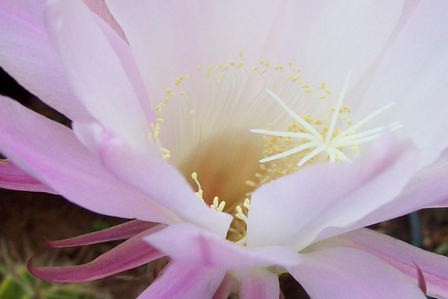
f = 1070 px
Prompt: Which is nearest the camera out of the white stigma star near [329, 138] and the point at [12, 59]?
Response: I'd say the point at [12, 59].

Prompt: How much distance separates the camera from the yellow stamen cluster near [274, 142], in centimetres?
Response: It's roughly 21.3 centimetres from the lens.

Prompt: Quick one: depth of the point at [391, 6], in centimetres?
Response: Estimated at 18.2 centimetres.

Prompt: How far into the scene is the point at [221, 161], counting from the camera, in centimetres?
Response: It's roughly 21.3 centimetres from the lens.

